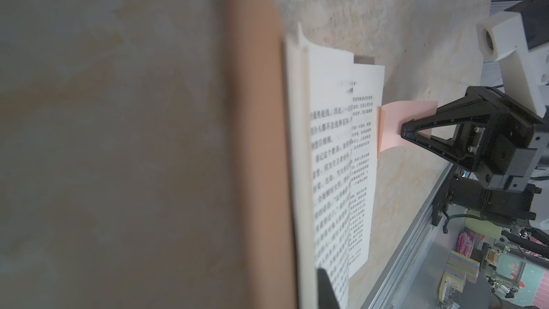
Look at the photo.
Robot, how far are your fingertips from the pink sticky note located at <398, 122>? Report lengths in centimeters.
18.8
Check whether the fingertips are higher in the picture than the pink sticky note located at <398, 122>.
no
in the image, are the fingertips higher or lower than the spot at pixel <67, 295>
higher
